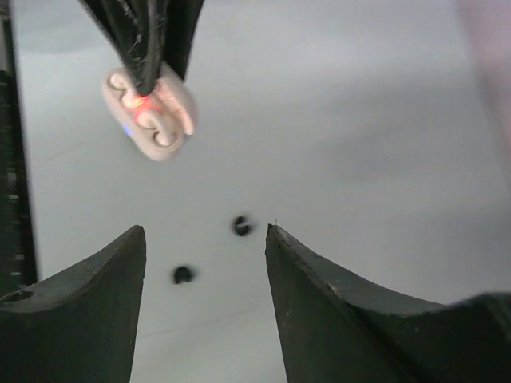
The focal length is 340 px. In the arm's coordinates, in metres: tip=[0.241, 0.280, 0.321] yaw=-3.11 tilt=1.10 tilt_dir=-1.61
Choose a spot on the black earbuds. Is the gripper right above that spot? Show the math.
Black earbuds: at (183, 275)
Going straight down, the gripper lands at: (175, 253)
Error right in the picture ≈ 0.010 m
Error up in the picture ≈ -0.028 m
Picture right, in the arm's axes = (cos(yaw), sin(yaw)) = (cos(-3.11), sin(-3.11)) = (-1.000, -0.032)
Picture up, in the arm's axes = (-sin(yaw), cos(yaw)) = (0.032, -1.000)
Move = error right · picture right + error up · picture up = 0.010 · (-1.000, -0.032) + (-0.028) · (0.032, -1.000) = (-0.011, 0.028) m
New position = tip + move = (0.241, 0.280) + (-0.011, 0.028) = (0.230, 0.308) m
Distance to move = √((-0.011)² + 0.028²) = 0.030 m
Lined up (within 0.02 m)? 0.030 ≥ 0.02, so no
